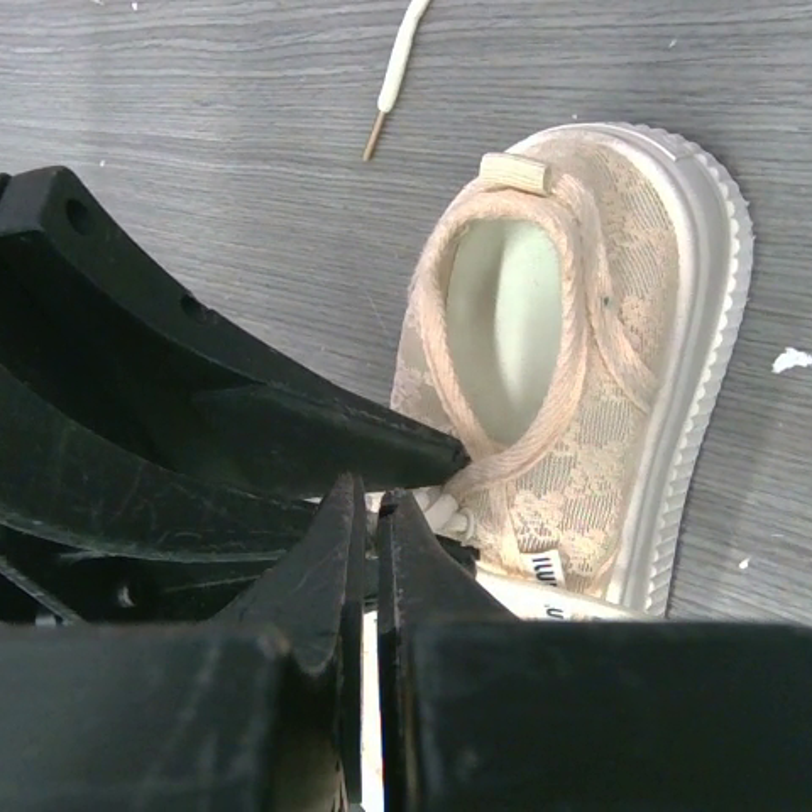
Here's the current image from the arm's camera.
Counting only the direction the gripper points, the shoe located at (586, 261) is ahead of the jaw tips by 4.2 centimeters.
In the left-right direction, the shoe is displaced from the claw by 4.5 centimeters right.
